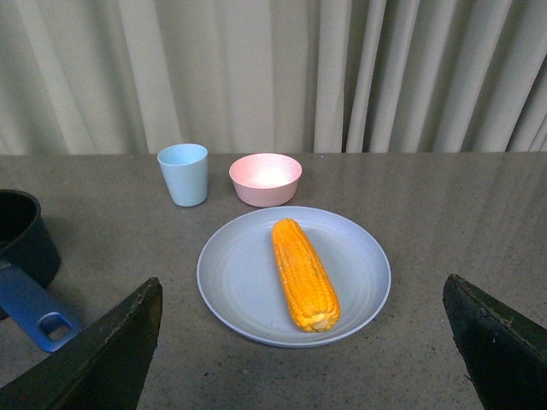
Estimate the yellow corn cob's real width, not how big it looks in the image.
About 1.9 inches

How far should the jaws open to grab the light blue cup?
About 2.5 inches

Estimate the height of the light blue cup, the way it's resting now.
About 3.2 inches

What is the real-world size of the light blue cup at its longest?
About 4.0 inches

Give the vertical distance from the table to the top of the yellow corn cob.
About 1.9 inches

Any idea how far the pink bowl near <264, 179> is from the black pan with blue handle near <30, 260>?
About 14.0 inches

